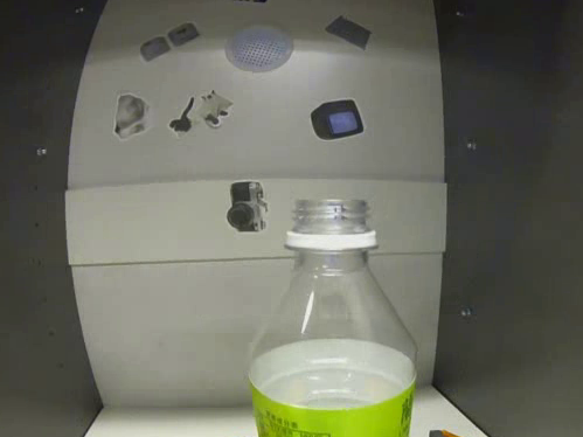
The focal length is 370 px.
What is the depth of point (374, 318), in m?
0.130
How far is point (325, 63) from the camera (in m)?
0.309
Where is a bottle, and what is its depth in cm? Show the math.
Pixel: (332, 347)
Opposite edges: (251, 385), (414, 385)
Size in the image = 414 - 251 = 163 px
Real size ≈ 5.6 cm
Distance = focal length * real size / size in the image = 370 * 5.6 / 163 = 12.7 cm
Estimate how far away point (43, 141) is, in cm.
21.1
